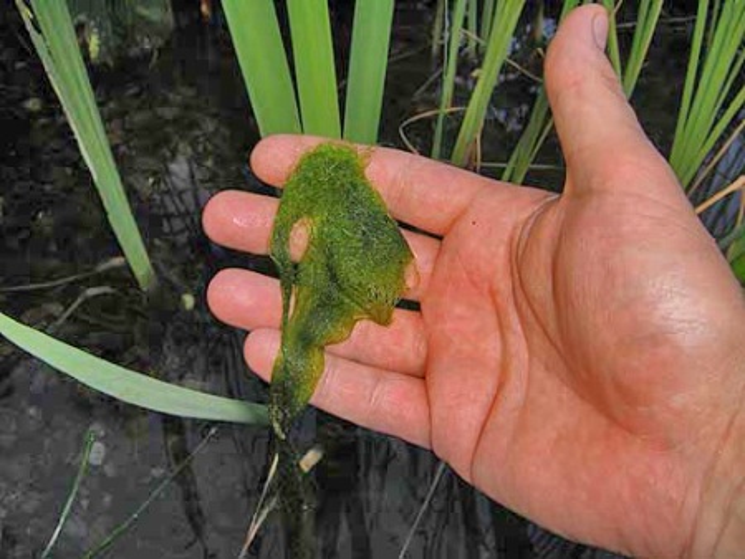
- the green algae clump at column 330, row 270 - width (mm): 43
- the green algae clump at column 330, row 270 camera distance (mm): 430
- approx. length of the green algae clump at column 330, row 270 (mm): 93
